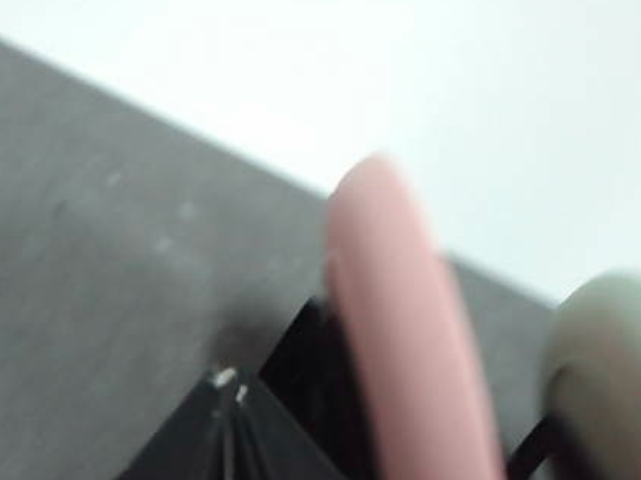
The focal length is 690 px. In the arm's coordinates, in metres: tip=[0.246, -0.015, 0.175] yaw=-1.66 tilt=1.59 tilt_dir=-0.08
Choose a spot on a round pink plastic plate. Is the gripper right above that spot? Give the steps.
Round pink plastic plate: at (417, 379)
Going straight down, the gripper lands: below the image
Offset right in the image ~ 0.078 m
Offset up in the image ~ 0.091 m
Image right, in the arm's axes = (cos(yaw), sin(yaw)) = (cos(-1.66), sin(-1.66)) = (-0.089, -0.996)
Image up, in the arm's axes = (-sin(yaw), cos(yaw)) = (0.996, -0.089)
Move = offset right * image right + offset up * image up = 0.078 * (-0.089, -0.996) + 0.091 * (0.996, -0.089) = (0.084, -0.086) m
Goal = tip + move = (0.246, -0.015) + (0.084, -0.086) = (0.330, -0.101) m
Distance to move = sqrt(0.084**2 + (-0.086)**2) = 0.120 m
Lined up (within 0.02 m)? 0.120 >= 0.02, so no
